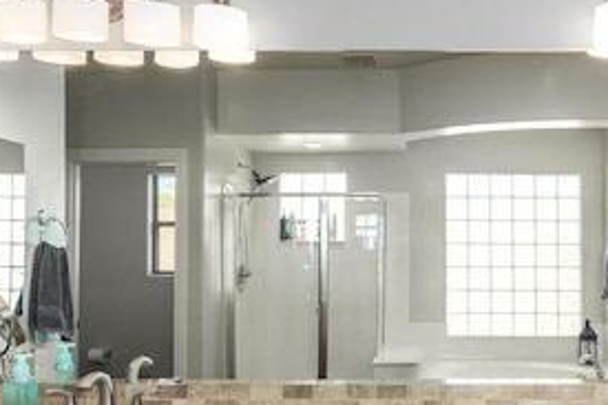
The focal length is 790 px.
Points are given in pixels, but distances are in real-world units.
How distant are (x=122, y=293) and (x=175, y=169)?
0.41 meters

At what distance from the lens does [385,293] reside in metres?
2.47

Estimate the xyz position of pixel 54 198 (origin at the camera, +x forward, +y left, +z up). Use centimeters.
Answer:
(258, 75, 1)

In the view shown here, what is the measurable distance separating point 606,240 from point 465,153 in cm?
51

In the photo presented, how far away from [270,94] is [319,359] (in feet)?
2.73

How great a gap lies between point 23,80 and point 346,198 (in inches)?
41.3

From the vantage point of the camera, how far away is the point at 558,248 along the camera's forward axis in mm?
2333

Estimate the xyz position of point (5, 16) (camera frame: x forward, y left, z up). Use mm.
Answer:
(2468, 839, 527)

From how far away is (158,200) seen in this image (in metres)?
2.54

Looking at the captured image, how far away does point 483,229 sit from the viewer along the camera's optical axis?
2382 mm

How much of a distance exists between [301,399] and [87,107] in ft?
3.65

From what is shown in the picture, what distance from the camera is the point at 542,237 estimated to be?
7.67 ft

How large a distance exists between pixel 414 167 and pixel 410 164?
15 mm

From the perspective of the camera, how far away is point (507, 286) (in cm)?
235

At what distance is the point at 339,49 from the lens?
96.4 inches

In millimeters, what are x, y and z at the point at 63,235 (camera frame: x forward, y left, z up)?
(2564, 723, -107)

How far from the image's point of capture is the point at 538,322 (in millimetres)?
2333

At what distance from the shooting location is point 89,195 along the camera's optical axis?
8.43 ft
